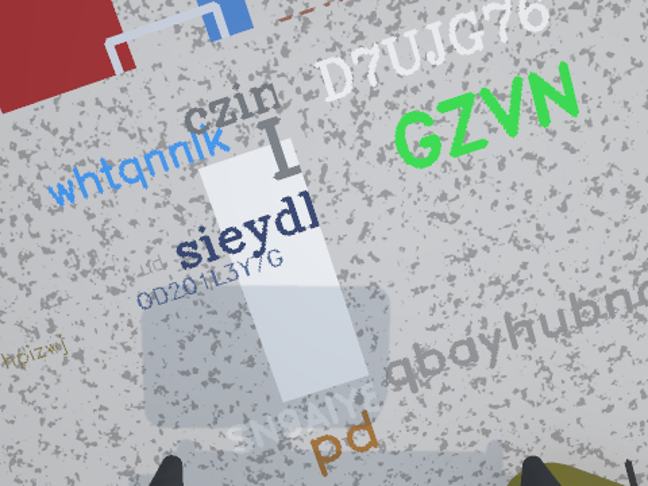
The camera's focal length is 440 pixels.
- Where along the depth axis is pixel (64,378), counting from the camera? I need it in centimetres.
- I'd estimate 14.3 cm.
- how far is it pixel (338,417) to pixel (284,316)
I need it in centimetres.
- About 3.8 cm apart.
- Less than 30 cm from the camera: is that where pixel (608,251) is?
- Yes.
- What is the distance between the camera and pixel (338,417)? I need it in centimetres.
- 14.6 cm, roughly.
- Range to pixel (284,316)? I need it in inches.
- Roughly 5.5 in.
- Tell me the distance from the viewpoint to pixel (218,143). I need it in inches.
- Roughly 5.3 in from the viewpoint.
